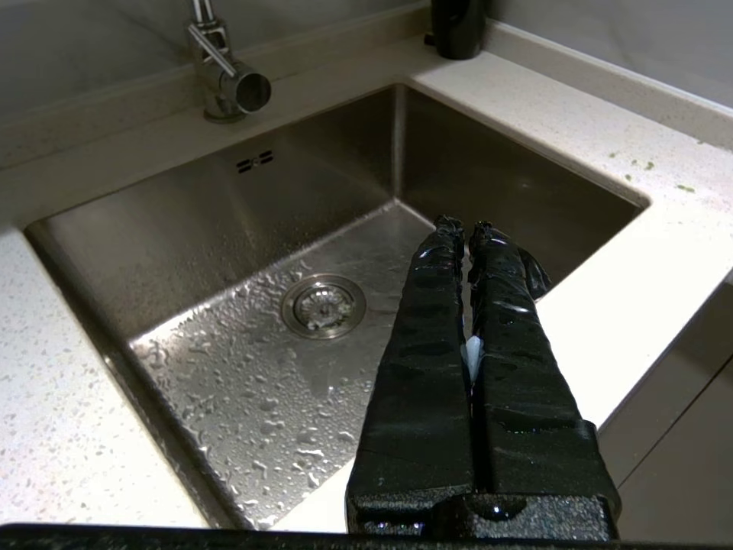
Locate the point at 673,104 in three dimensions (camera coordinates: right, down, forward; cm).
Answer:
(38.2, -21.3, 59.0)

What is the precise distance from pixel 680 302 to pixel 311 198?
478 mm

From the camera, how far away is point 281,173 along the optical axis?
0.653 m

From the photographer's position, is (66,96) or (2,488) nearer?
(2,488)

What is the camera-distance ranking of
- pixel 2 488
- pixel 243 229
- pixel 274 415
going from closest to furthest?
pixel 2 488 < pixel 274 415 < pixel 243 229

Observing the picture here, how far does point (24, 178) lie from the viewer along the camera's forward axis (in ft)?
1.794

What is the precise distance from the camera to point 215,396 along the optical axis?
578mm

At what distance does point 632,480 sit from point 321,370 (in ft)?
1.749

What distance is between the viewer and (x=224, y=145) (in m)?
0.589

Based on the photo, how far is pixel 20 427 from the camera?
1.123ft

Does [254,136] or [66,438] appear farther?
[254,136]

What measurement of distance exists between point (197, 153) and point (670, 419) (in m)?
0.674

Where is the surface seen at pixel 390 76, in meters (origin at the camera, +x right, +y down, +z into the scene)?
(0.036, -0.279, 0.709)

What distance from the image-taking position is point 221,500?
0.493 meters

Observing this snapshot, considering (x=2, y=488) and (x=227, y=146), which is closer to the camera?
(x=2, y=488)

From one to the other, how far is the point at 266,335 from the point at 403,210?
0.312 metres

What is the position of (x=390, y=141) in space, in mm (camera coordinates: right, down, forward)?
(39, -199, 752)

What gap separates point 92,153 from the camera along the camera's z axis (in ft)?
1.891

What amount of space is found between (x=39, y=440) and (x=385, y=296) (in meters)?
0.430

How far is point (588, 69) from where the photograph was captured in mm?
652

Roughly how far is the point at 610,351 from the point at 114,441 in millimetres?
348

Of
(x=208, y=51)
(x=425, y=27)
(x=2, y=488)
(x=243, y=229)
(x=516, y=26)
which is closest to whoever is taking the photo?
(x=2, y=488)

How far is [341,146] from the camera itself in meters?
0.695
